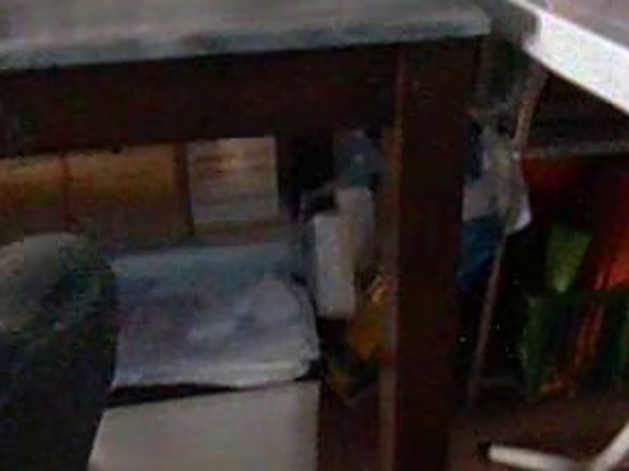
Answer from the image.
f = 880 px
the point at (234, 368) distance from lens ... 1.05 m.
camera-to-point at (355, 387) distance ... 1.31 m.
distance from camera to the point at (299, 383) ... 1.07 m.
